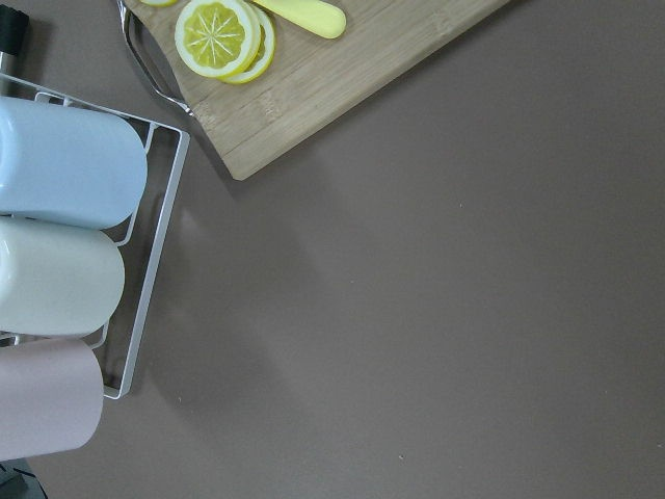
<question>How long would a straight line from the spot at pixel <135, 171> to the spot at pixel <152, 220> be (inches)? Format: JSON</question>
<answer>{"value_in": 4.0}</answer>
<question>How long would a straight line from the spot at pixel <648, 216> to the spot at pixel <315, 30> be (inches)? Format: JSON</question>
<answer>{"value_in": 10.7}</answer>
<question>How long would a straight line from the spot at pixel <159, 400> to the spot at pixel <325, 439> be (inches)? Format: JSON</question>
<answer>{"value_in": 5.6}</answer>
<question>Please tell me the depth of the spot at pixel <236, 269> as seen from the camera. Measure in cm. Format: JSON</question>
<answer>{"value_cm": 38.9}</answer>
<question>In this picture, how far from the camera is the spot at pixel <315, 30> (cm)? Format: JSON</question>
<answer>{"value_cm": 34.4}</answer>
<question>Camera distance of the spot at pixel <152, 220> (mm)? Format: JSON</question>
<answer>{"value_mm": 393}</answer>
